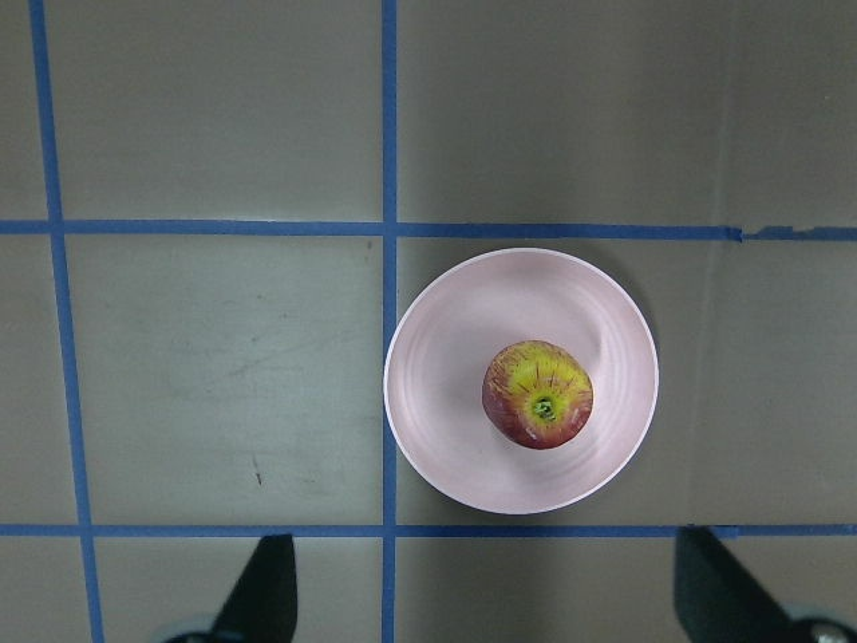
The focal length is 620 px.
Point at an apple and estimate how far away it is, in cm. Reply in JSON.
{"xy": [536, 394], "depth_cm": 39.8}
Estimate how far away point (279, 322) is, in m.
0.462
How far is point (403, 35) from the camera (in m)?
0.426
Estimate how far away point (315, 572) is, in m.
0.502
